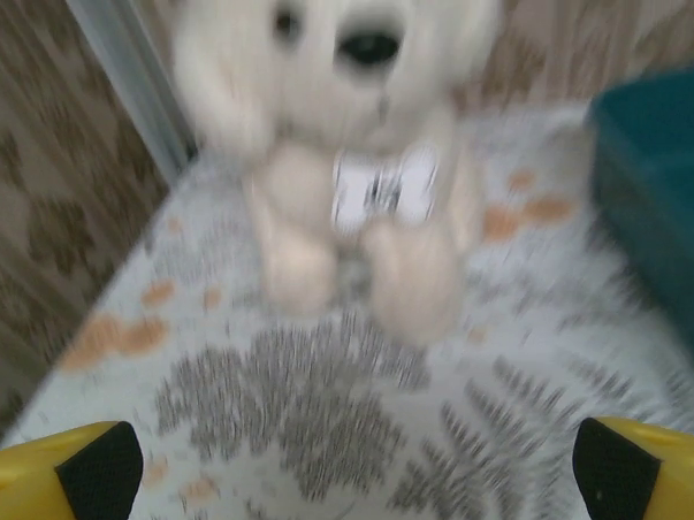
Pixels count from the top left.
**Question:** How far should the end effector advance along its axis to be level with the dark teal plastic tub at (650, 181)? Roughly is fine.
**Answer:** 0.14 m

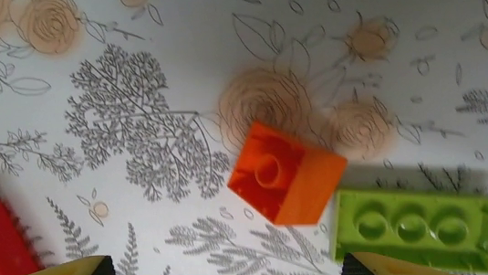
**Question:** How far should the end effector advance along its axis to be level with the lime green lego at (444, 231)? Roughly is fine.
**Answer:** 0.05 m

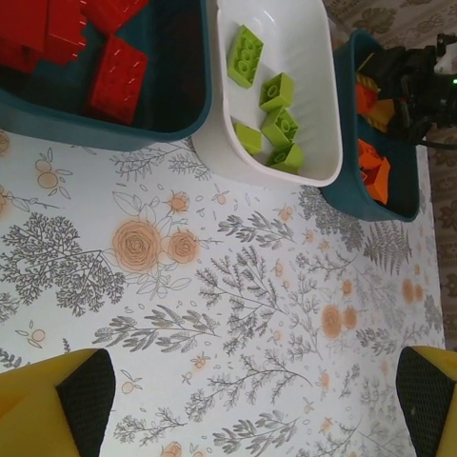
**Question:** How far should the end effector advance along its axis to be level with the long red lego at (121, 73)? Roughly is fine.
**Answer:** 0.23 m

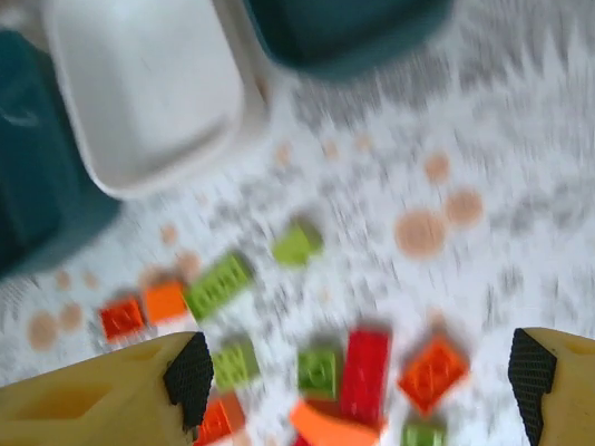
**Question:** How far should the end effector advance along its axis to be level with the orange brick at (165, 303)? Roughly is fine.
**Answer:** 0.23 m

